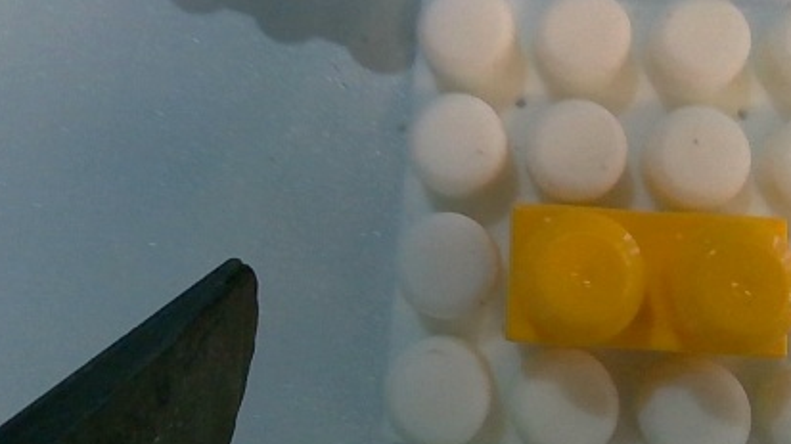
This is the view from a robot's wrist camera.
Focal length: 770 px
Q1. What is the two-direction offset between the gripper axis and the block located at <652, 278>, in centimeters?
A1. right: 2.5, down: 4.2

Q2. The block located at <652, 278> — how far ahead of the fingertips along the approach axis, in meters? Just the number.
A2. 0.051

